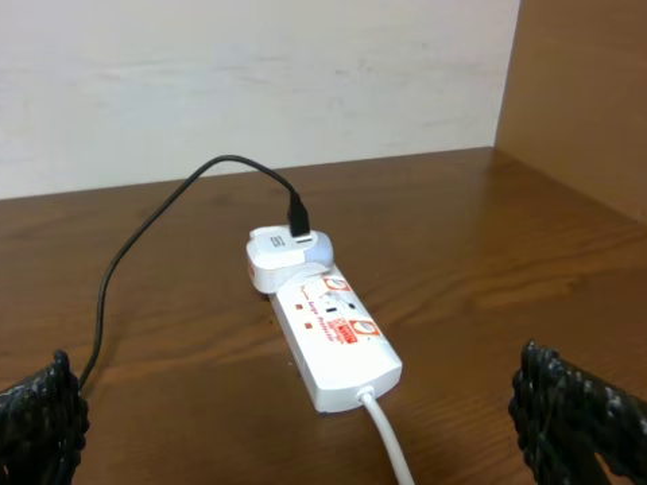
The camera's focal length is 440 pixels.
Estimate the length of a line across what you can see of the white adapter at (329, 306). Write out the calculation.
Real span ≈ 6.4 cm
Edge pixels: (284, 329), (355, 294)
Span in pixels = √((355 − 284)² + (329 − 294)²) = 79 px
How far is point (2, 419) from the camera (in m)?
0.073
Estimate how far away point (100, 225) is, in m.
0.494
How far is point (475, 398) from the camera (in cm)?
29.4
